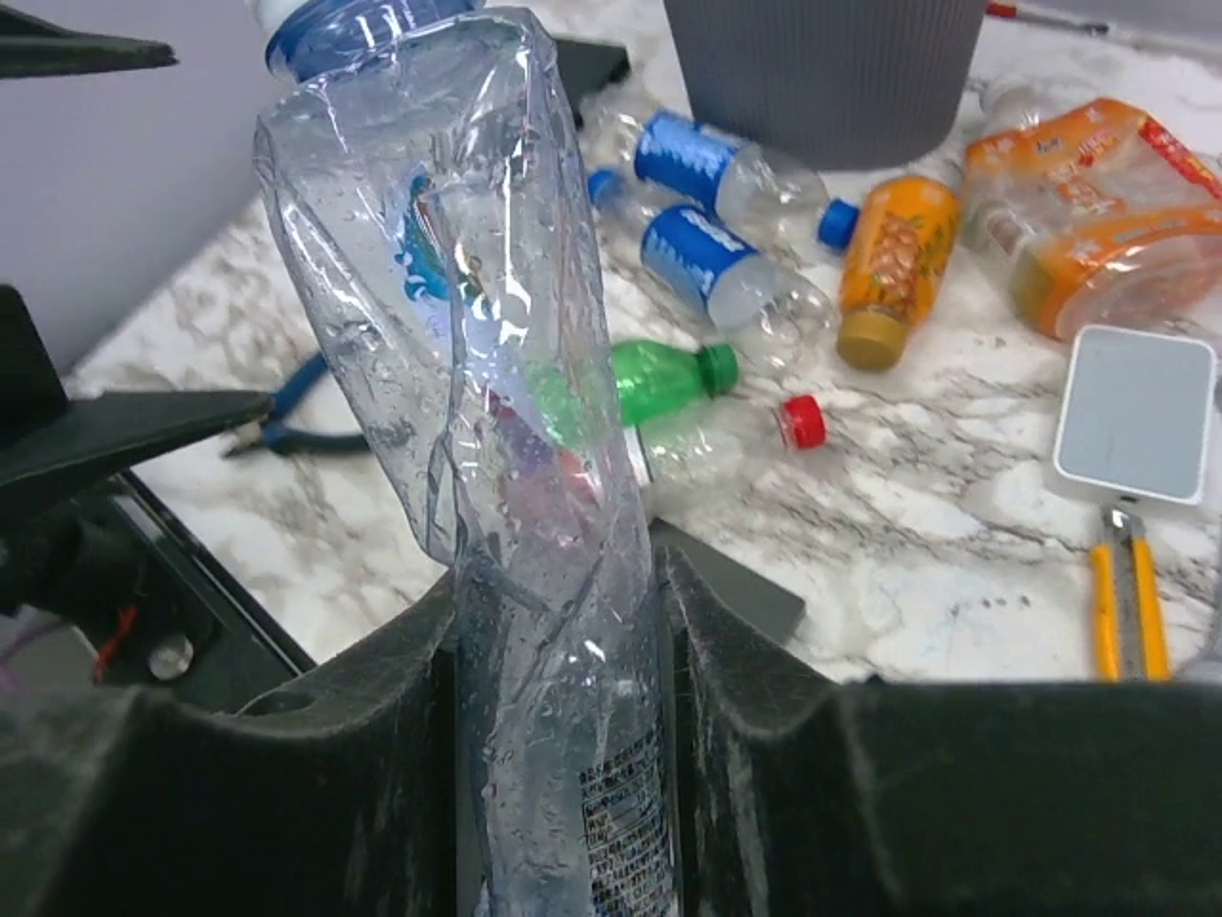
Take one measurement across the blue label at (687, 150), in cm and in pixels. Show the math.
Physical size ≈ 4.6 cm
Edges: (671, 187), (698, 126)
Size in the image = √((698 - 671)² + (187 - 126)²) = 67 px
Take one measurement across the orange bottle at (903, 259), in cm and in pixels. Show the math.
Physical size ≈ 6.0 cm
Edges: (852, 242), (942, 273)
Size in the image = √((942 - 852)² + (273 - 242)²) = 95 px
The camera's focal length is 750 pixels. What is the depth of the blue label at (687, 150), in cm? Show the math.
Depth = focal length × physical size / size in the image = 750 × 4.6 / 67 = 51.5 cm
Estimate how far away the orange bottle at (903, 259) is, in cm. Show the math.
Depth = focal length × physical size / size in the image = 750 × 6.0 / 95 = 47.4 cm
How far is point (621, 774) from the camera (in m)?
0.108
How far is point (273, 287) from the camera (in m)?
0.653
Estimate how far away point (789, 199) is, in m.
0.519
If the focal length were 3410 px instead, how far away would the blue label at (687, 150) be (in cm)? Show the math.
Depth = focal length × physical size / size in the image = 3410 × 4.6 / 67 = 234.1 cm
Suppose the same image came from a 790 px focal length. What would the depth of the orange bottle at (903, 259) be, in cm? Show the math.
Depth = focal length × physical size / size in the image = 790 × 6.0 / 95 = 49.9 cm
